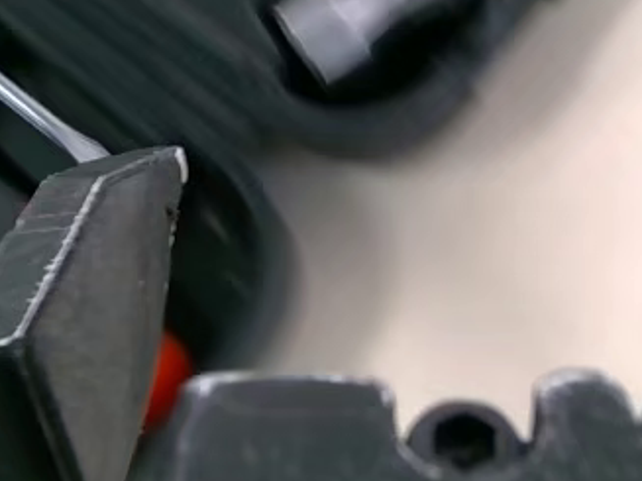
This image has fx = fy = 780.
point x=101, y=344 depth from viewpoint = 7 cm.
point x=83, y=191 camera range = 8 cm.
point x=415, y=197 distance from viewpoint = 17 cm.
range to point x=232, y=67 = 16 cm.
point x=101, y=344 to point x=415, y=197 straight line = 11 cm.
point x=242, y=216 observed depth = 16 cm.
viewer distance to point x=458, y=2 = 15 cm.
